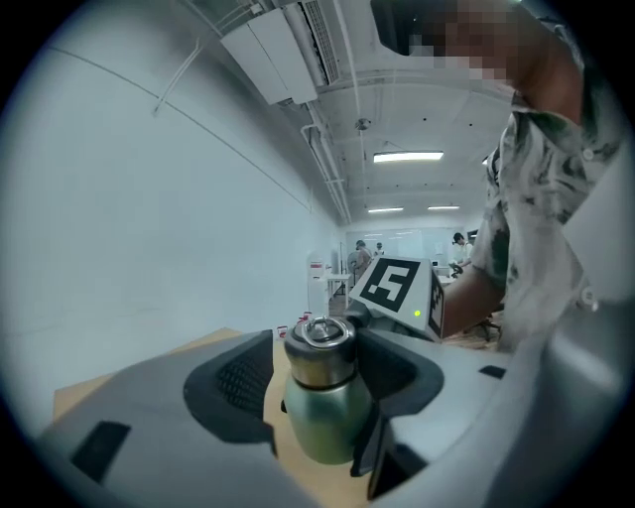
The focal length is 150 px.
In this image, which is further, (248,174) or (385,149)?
(385,149)

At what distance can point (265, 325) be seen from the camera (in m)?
1.369

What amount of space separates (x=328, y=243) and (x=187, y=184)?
3929mm

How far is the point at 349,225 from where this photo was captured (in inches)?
228.89

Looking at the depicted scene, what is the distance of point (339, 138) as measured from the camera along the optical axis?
2724 millimetres

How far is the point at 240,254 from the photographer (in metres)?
1.149

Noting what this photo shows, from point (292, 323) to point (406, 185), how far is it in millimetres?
5804

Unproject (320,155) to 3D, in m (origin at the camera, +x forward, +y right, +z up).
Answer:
(2.083, 0.067, 1.565)

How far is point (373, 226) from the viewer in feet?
18.412

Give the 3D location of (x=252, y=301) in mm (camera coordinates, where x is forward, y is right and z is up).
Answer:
(1241, -570, -409)

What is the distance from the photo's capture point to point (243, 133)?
112.0 cm

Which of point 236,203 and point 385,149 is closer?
point 236,203

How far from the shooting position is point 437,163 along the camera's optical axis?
10.366ft

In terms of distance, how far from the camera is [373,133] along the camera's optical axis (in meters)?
2.465

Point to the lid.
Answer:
(320,350)

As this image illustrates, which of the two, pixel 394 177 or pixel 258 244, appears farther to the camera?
pixel 394 177

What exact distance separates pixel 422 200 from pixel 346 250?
3.771m

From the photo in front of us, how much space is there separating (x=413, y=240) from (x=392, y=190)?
210.8cm
